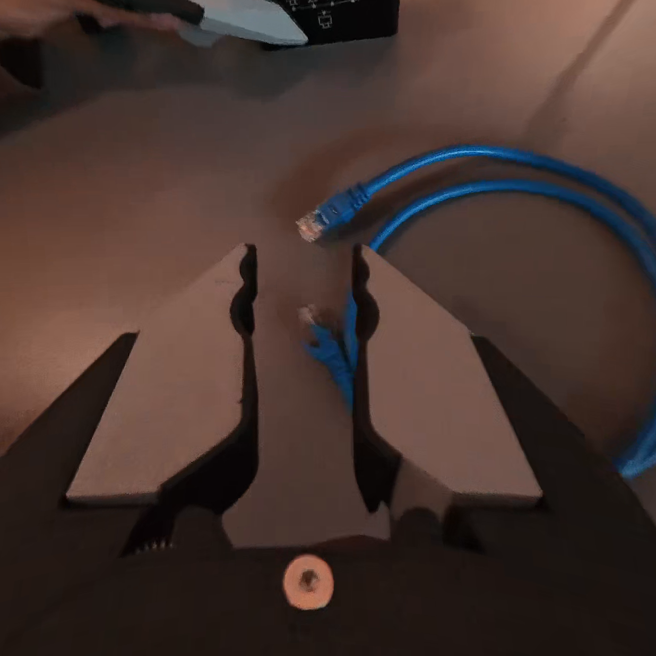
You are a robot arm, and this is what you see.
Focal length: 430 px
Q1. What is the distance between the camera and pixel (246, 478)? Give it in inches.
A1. 3.0 in

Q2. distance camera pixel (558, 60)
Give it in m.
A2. 0.231 m

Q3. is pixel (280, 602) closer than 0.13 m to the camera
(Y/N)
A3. Y

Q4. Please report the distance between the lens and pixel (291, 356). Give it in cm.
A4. 21.5 cm

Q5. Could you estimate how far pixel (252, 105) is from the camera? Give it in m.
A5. 0.246 m

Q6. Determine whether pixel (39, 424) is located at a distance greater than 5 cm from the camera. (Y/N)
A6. Y

